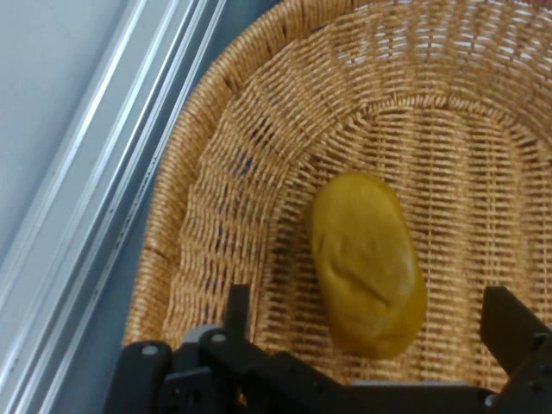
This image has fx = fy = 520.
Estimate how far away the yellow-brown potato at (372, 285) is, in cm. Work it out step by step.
Actual size ≈ 8.8 cm
Endpoints: (346, 173), (389, 358)
Size in the image = sqrt((389 - 346)^2 + (358 - 173)^2) = 190 px
Depth = focal length * actual size / size in the image = 520 * 8.8 / 190 = 24.1 cm
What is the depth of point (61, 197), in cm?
40.4
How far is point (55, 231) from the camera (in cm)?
39.7
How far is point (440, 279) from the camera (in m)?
0.28
